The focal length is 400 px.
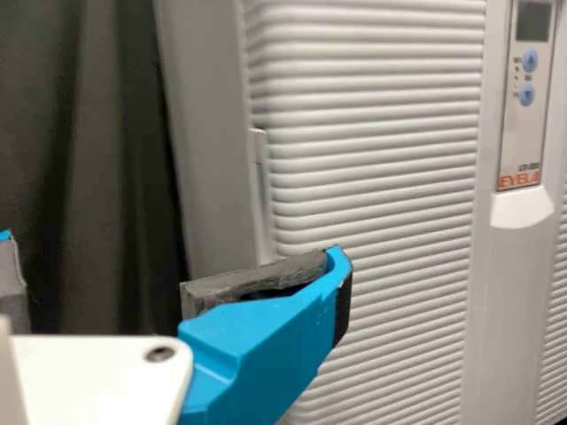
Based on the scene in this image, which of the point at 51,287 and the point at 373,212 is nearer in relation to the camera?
the point at 373,212

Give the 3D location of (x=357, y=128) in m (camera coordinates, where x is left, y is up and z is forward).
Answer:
(-0.038, 0.040, 0.196)

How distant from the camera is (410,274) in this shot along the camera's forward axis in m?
0.23

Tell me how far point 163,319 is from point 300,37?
1.210 ft

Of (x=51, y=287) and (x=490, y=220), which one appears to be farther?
(x=51, y=287)

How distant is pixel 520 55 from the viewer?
22.5 centimetres

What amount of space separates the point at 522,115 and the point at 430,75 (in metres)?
0.07

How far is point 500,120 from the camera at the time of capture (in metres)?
0.23

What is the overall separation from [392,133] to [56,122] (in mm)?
348

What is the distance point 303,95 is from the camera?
0.18 metres

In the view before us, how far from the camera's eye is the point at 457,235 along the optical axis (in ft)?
0.78

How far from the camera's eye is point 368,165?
0.665 feet

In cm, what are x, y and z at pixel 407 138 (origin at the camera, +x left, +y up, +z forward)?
(-6.6, 3.7, 20.8)

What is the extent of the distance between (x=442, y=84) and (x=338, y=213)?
87 millimetres

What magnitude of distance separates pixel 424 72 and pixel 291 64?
7.2 centimetres

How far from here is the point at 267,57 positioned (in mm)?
178

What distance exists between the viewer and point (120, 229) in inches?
16.78

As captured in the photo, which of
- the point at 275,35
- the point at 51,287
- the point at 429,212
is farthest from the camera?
the point at 51,287

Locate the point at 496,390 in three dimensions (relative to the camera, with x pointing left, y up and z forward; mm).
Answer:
(-153, -128, 284)

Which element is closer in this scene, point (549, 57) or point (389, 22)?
point (389, 22)

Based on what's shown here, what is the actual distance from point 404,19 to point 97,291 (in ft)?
1.29

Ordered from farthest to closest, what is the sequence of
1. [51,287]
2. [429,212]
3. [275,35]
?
[51,287] → [429,212] → [275,35]

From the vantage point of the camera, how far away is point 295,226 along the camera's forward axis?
196 millimetres
